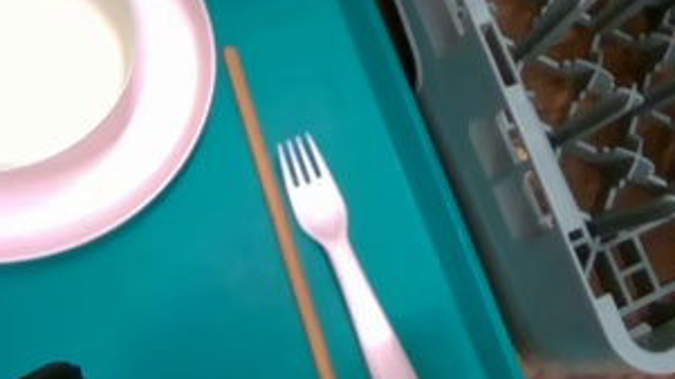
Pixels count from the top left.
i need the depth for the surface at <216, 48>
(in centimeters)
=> Approximately 39 centimetres.
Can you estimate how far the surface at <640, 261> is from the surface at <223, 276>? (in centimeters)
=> About 22 centimetres.
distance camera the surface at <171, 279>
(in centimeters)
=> 37 centimetres, roughly.
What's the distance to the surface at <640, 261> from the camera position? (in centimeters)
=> Looks like 38 centimetres.
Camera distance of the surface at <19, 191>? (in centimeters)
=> Looks like 36 centimetres.
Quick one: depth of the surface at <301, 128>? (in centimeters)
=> It's 39 centimetres away.
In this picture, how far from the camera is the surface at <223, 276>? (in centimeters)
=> 37 centimetres from the camera.
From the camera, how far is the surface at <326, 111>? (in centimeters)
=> The camera is 39 centimetres from the surface at <326, 111>.
